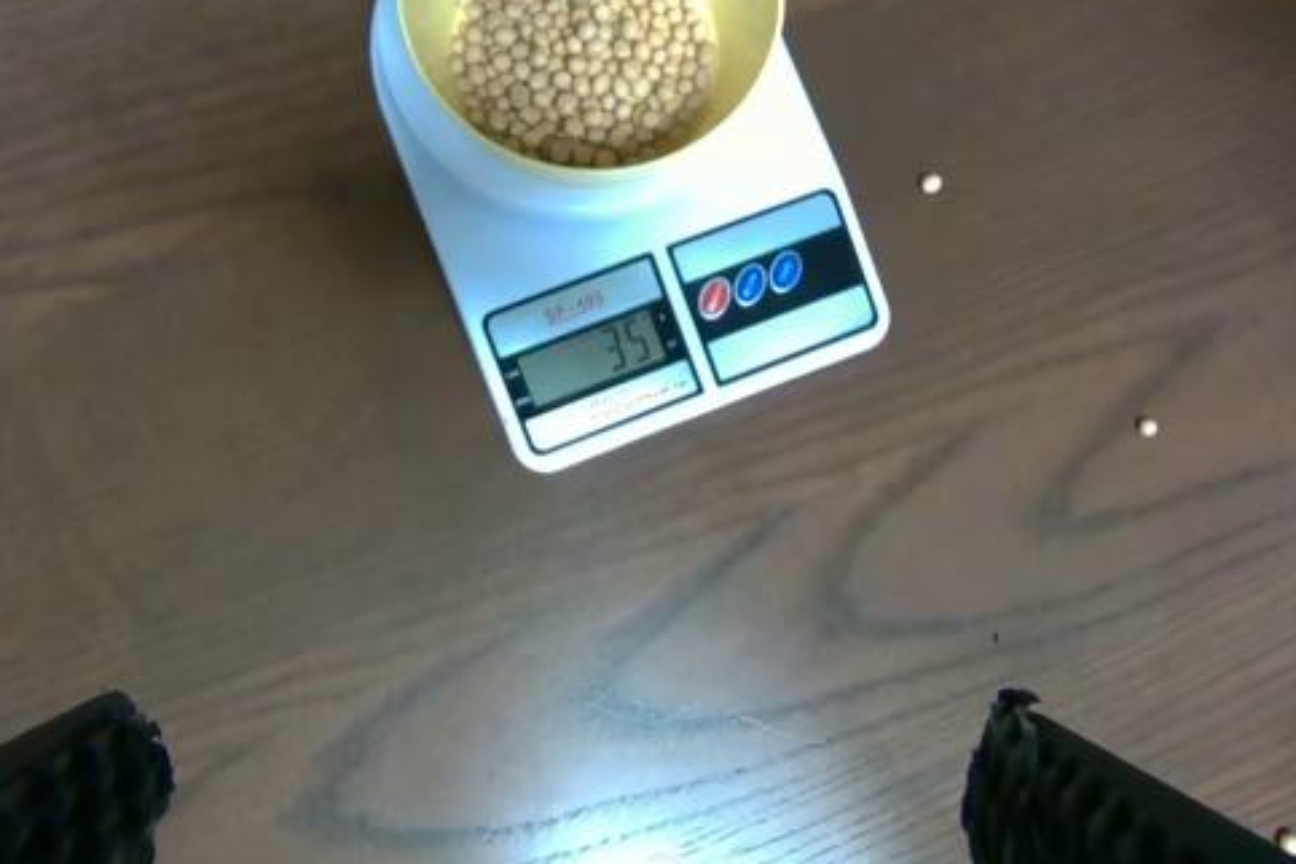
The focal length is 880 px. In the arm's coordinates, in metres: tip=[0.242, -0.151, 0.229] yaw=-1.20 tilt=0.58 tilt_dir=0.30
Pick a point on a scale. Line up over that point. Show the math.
Scale: pixel (661, 291)
Spot straight below the gripper: (542, 615)
Error right in the picture ≈ 0.042 m
Error up in the picture ≈ 0.120 m
Picture right, in the arm's axes = (cos(yaw), sin(yaw)) = (cos(-1.20), sin(-1.20)) = (0.362, -0.932)
Picture up, in the arm's axes = (-sin(yaw), cos(yaw)) = (0.932, 0.362)
Move = error right × picture right + error up × picture up = 0.042 × (0.362, -0.932) + 0.120 × (0.932, 0.362) = (0.127, 0.004) m
Goal = tip + move = (0.242, -0.151) + (0.127, 0.004) = (0.369, -0.147) m
Distance to move = √(0.127² + 0.004²) = 0.127 m
Lined up before moving (within 0.02 m)? 0.127 ≥ 0.02, so no
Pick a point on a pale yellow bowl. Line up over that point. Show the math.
Pale yellow bowl: pixel (427, 25)
Spot straight below the gripper: (542, 615)
Error right in the picture ≈ -0.040 m
Error up in the picture ≈ 0.193 m
Picture right, in the arm's axes = (cos(yaw), sin(yaw)) = (cos(-1.20), sin(-1.20)) = (0.362, -0.932)
Picture up, in the arm's axes = (-sin(yaw), cos(yaw)) = (0.932, 0.362)
Move = error right × picture right + error up × picture up = -0.040 × (0.362, -0.932) + 0.193 × (0.932, 0.362) = (0.165, 0.107) m
Goal = tip + move = (0.242, -0.151) + (0.165, 0.107) = (0.407, -0.044) m
Distance to move = √(0.165² + 0.107²) = 0.197 m
Lined up before moving (within 0.02 m)? 0.197 ≥ 0.02, so no
